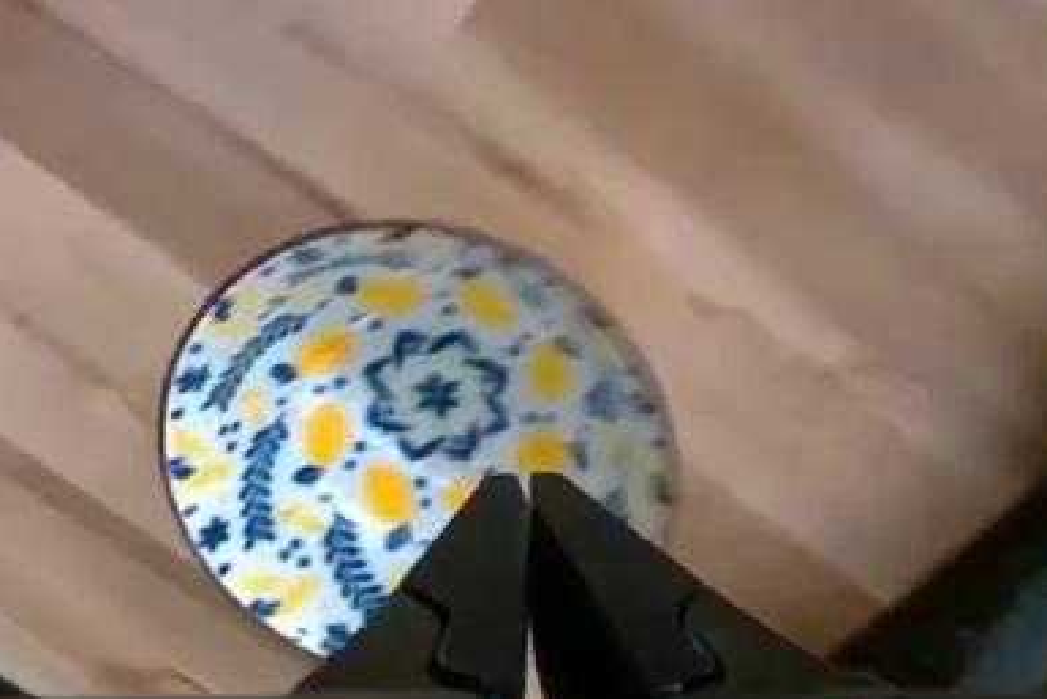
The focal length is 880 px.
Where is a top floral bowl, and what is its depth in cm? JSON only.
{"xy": [398, 365], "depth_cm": 24.6}
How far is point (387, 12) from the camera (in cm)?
22.1
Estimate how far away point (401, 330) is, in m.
0.241
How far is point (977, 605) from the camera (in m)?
0.242
